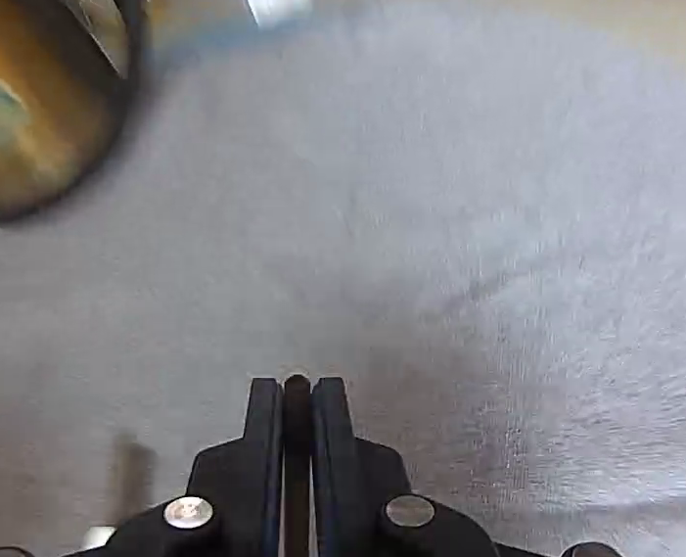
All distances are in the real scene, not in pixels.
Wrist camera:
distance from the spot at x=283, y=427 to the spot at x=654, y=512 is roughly 16.2 centimeters
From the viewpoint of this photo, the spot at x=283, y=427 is 10.9 centimeters away.
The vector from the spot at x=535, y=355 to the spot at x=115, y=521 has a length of 19.8 centimeters.
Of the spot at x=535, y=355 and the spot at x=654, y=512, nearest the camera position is the spot at x=654, y=512.
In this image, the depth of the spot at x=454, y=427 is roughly 23.6 centimeters.
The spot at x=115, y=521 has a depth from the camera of 24.3 centimeters.
